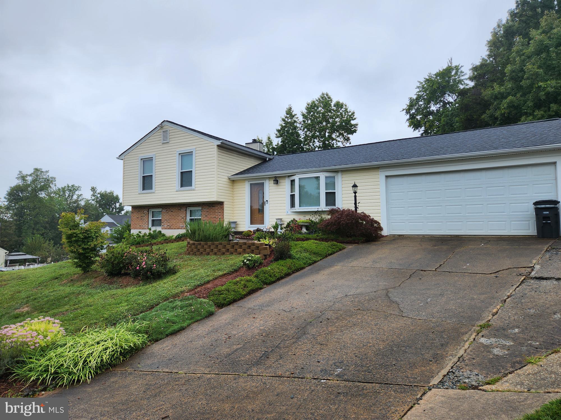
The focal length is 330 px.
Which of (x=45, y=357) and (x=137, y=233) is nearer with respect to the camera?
(x=45, y=357)

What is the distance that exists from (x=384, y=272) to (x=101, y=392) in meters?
5.33

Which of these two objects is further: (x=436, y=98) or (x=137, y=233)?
(x=436, y=98)

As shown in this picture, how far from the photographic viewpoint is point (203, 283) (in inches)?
267

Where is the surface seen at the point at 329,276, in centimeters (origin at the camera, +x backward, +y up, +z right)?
(-685, -140, 102)

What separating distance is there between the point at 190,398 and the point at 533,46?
92.8 feet

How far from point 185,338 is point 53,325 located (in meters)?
1.98

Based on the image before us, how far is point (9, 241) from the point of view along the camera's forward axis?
5438 centimetres

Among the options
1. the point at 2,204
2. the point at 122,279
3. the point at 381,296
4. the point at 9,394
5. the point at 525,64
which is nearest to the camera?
the point at 9,394

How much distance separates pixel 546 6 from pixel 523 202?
28.4 m

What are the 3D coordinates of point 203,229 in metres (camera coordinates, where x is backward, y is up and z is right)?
(-9.93, -0.58, -2.35)

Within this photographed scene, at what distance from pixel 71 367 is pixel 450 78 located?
3473 centimetres

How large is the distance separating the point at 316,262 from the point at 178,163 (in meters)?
9.69

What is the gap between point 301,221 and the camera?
12.8m

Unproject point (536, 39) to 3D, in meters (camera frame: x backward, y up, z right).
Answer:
(-21.48, 11.24, 16.81)

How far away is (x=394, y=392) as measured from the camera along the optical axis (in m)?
2.61

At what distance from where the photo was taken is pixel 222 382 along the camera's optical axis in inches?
124

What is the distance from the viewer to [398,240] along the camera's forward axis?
10.6 metres

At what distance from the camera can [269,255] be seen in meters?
8.56

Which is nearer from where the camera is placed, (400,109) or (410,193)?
(410,193)

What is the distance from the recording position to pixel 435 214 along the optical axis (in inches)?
439

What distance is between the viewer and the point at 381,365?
3119 millimetres

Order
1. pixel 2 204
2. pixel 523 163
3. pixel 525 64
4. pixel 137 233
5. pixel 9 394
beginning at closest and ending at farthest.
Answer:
pixel 9 394, pixel 523 163, pixel 137 233, pixel 525 64, pixel 2 204
